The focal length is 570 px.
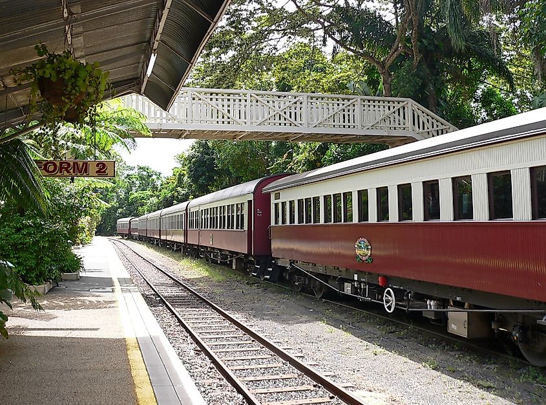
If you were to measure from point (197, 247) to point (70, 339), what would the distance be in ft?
71.5

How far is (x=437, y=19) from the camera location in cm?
2262

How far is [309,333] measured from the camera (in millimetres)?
10359

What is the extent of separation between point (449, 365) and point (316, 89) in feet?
73.3

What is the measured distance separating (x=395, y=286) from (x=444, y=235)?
2.00 m

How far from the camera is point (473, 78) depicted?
23.8 metres

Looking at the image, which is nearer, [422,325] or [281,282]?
[422,325]

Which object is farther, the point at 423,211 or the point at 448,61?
the point at 448,61

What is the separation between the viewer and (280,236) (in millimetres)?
16234

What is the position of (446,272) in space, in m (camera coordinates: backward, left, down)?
(-8.32, -2.55, 1.03)

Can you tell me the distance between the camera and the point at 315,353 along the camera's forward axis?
877 centimetres

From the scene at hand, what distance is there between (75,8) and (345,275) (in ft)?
26.6

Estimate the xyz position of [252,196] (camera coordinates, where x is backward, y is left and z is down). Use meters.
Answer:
(-18.08, 0.64, -0.20)

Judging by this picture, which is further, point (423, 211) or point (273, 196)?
point (273, 196)

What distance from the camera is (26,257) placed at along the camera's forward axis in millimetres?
13906

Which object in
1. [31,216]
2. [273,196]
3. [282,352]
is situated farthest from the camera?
[273,196]

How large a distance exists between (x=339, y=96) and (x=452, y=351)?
36.5ft

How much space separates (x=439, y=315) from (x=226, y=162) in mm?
25586

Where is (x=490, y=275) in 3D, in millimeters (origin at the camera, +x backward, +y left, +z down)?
(-7344, -2828, 953)

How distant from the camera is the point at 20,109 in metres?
8.10

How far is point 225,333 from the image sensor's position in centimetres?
1064

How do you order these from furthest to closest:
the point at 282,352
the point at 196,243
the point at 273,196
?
the point at 196,243 → the point at 273,196 → the point at 282,352

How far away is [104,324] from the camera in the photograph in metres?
10.1
